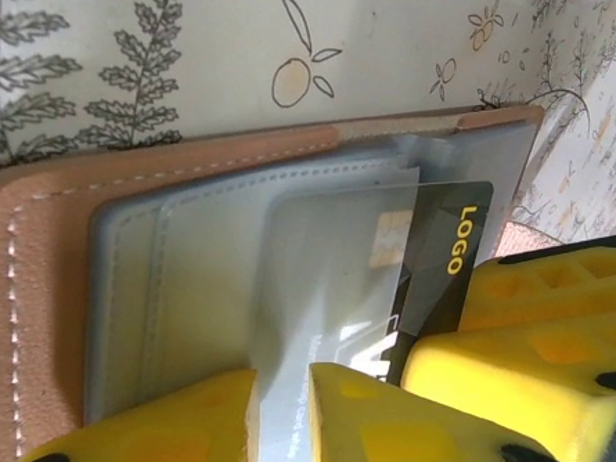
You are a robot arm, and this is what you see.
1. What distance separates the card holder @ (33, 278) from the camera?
59 millimetres
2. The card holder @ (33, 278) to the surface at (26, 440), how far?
23 millimetres
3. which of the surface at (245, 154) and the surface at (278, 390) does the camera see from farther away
the surface at (278, 390)
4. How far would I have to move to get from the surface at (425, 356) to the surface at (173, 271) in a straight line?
65 millimetres
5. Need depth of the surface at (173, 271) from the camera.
72 millimetres
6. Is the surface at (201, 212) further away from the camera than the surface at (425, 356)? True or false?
false
